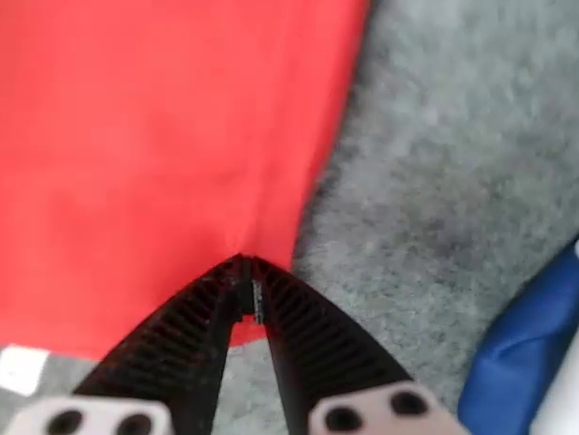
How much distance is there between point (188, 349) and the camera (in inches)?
3.70

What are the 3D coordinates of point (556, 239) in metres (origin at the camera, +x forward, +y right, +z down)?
(0.140, 0.086, 0.007)

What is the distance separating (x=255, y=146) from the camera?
12.2 cm

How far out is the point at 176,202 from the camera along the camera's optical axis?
13.1 cm

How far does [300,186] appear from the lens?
126mm

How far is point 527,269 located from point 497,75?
66 mm

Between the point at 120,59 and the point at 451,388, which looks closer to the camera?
the point at 120,59

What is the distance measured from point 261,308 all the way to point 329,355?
0.105 feet

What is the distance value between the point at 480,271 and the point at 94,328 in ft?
0.44

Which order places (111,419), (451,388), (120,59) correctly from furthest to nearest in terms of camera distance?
(451,388) → (120,59) → (111,419)

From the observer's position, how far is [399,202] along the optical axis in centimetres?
13.5

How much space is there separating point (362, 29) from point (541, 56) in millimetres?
50

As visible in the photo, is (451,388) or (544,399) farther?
(451,388)

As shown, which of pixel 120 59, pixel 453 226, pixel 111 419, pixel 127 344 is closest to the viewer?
pixel 111 419

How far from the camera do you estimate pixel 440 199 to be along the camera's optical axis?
0.14 meters

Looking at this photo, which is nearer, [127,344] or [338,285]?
[127,344]

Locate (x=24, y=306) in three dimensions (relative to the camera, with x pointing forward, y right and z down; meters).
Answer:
(0.144, -0.090, 0.030)

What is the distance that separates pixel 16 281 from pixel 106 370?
0.08 m

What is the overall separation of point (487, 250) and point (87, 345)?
141 mm

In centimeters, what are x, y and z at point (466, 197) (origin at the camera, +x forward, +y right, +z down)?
(13.4, 5.5, -0.6)

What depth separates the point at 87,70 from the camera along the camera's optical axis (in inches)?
4.66

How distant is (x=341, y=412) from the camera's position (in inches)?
3.02

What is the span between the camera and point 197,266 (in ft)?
0.46
